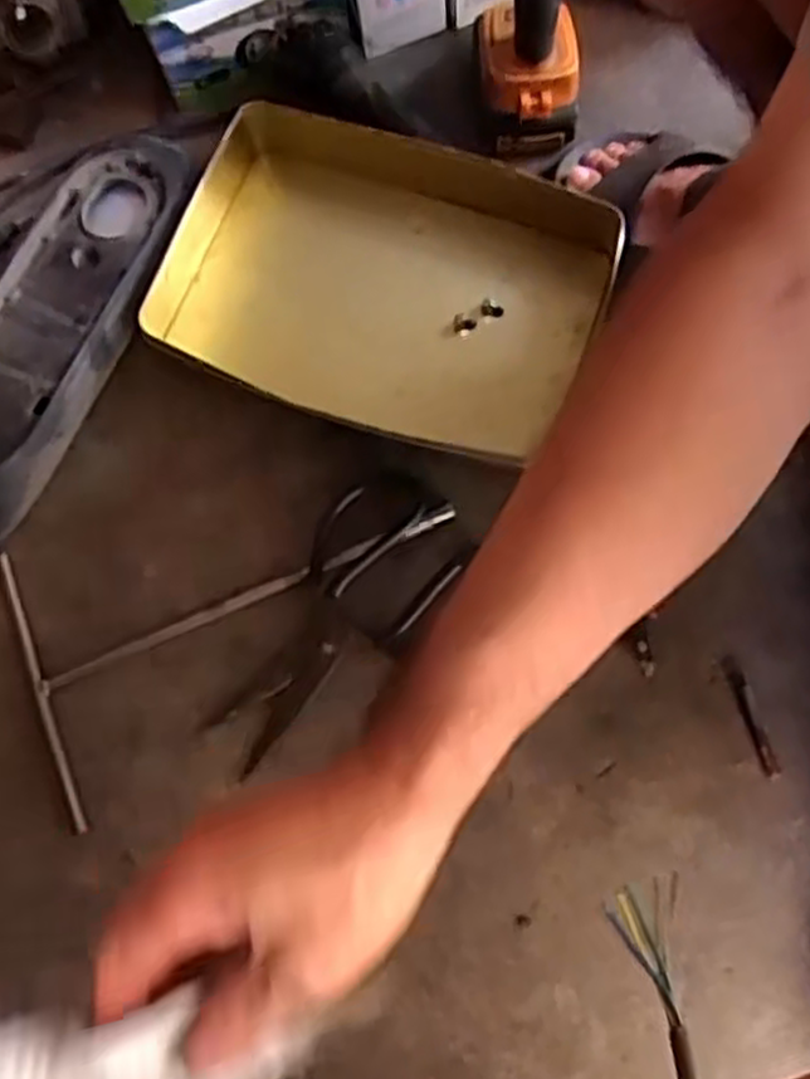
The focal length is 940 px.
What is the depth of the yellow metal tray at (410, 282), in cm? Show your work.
Opposite edges: (183, 215), (586, 350)
Actual size ≈ 31.0 cm
Size in the image = √((586 - 183)² + (350 - 215)²) = 425 px
Depth = focal length · actual size / size in the image = 940 · 31.0 / 425 = 68.6 cm
